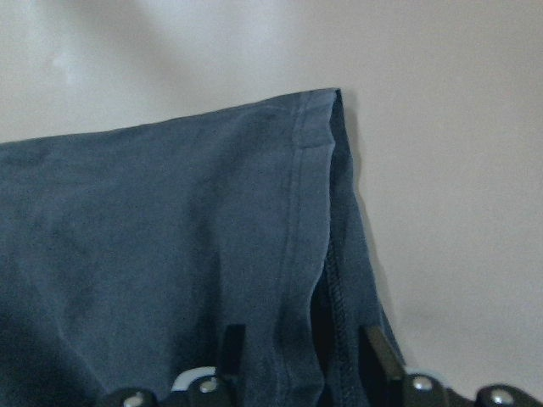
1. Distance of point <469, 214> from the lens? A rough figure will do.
18 cm.
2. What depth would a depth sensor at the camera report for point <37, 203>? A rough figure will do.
23 cm.
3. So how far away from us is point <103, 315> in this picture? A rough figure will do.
19 cm.
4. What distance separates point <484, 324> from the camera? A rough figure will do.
16 cm.
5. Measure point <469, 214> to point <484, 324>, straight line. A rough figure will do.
5 cm.
